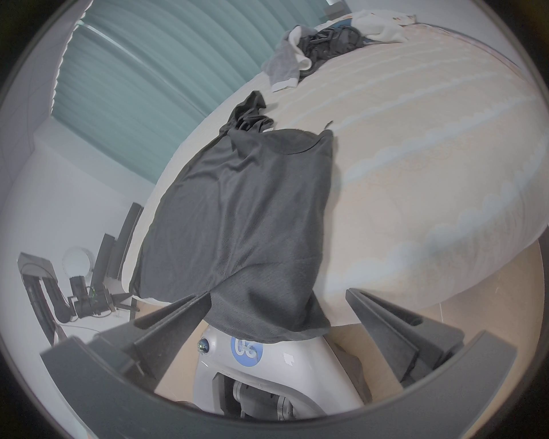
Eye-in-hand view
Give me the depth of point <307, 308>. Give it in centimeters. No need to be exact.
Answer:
10
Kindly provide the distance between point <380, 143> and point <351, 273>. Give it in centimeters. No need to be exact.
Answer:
12
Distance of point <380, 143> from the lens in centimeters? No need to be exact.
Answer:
11
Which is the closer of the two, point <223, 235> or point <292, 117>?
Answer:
point <223, 235>
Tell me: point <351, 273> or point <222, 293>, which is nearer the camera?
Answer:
point <351, 273>
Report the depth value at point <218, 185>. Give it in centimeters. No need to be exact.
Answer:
25
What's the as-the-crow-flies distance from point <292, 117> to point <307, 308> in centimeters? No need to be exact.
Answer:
27
